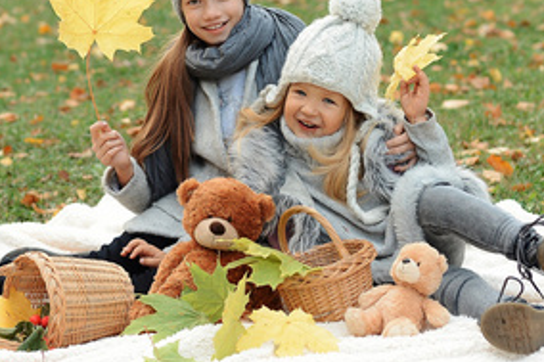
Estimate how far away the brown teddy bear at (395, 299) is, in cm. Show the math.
Edge pixels: (344, 314), (450, 315)
Physical span ≈ 32.7 cm
Span in pixels = √((450 - 344)² + (315 - 314)²) = 106 px
Focal length ≈ 950 px
Distance = focal length · physical span / span in pixels = 950 · 32.7 / 106 = 293.1 cm
